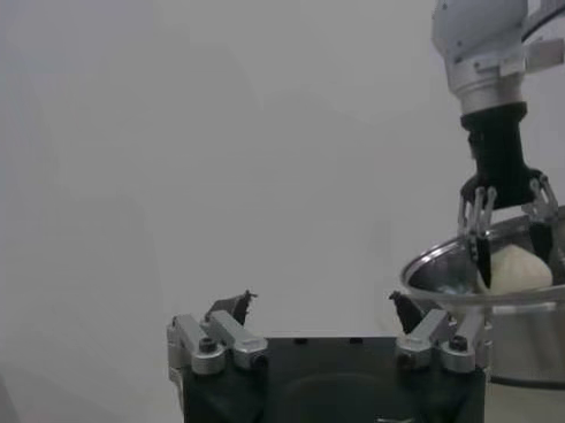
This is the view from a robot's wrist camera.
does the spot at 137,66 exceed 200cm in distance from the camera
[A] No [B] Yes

A

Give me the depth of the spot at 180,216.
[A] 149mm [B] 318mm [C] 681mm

C

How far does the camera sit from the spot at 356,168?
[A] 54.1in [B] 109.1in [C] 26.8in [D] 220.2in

C

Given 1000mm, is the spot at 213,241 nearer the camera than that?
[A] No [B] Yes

B

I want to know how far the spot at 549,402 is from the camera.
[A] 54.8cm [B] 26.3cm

B

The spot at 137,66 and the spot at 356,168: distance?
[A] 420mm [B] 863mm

A

